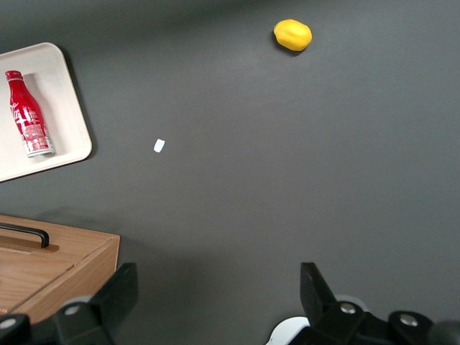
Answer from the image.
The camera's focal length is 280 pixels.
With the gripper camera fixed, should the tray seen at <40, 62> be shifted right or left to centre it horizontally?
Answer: right
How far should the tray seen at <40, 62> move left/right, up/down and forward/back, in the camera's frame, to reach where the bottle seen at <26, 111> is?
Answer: left: 0.008 m, then down: 0.119 m, then back: 0.033 m
